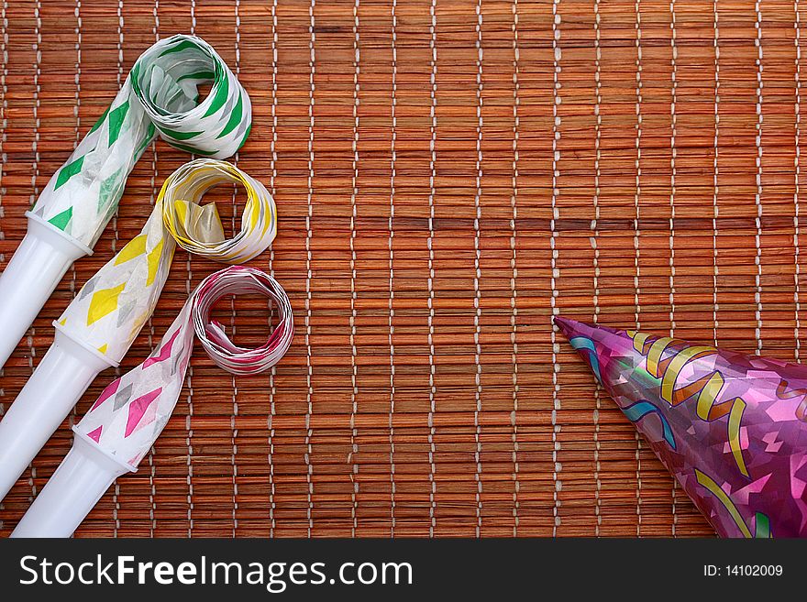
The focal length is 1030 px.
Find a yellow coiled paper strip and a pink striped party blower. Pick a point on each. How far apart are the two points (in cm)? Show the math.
Yellow coiled paper strip: at (155, 252), depth ≈ 30.2 cm
Pink striped party blower: at (151, 400), depth ≈ 30.1 cm
Gap in the image plane ≈ 4.3 cm
Depth gap = 30.2 - 30.1 = 0.1 cm
Total distance = sqrt(gap in the image plane^2 + depth gap^2) = sqrt(4.3^2 + 0.1^2) = 4.3 cm
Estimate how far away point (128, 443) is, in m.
0.30
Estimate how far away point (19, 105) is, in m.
0.32
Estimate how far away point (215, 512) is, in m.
0.31
